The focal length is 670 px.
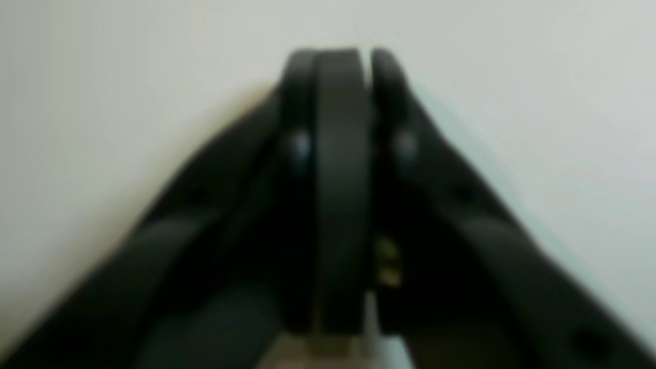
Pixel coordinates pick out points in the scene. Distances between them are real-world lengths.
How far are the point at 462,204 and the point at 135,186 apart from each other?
0.088 m

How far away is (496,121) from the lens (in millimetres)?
131

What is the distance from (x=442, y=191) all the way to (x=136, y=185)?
0.276 feet

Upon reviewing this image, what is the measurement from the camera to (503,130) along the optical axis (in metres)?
0.131

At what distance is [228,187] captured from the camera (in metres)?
0.088

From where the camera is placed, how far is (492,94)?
13.2 centimetres

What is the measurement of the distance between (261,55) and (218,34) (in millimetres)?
12

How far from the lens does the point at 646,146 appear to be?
123 mm

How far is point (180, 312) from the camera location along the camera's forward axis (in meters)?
0.073

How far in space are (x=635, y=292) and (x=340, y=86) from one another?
6.6 centimetres

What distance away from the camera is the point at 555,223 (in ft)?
0.415

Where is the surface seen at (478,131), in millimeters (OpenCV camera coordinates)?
(30, -11, 132)

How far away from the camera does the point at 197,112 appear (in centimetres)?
14.7

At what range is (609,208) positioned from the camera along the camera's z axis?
0.125 m

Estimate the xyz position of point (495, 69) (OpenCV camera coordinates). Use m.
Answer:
(0.033, -0.023, 0.132)

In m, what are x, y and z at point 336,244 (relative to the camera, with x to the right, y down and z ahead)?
(0.001, 0.009, 0.099)

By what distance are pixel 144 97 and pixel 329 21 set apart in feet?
0.150
